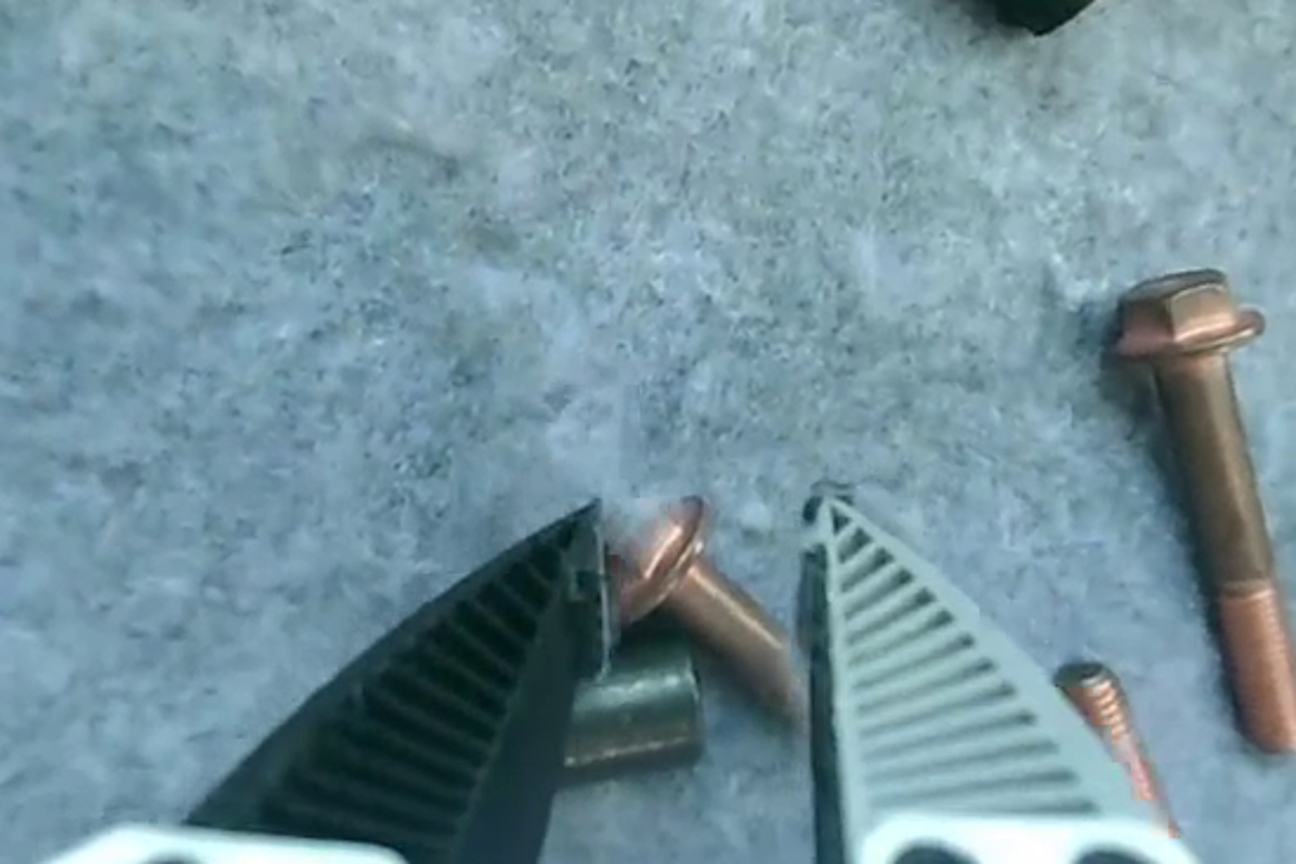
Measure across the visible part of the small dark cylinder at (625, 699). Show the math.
Real size ≈ 1.5 cm
Opposite edges: (617, 650), (638, 770)
Size in pixels = √((638 − 617)² + (770 − 650)²) = 122 px
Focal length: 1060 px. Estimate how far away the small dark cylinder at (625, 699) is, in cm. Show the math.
Depth = focal length × real size ÷ size in pixels = 1060 × 1.5 ÷ 122 = 13.0 cm
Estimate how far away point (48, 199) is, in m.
0.132
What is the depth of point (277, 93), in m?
0.138
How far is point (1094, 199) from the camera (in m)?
0.162
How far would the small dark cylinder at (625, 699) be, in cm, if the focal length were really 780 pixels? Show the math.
Depth = focal length × real size ÷ size in pixels = 780 × 1.5 ÷ 122 = 9.6 cm
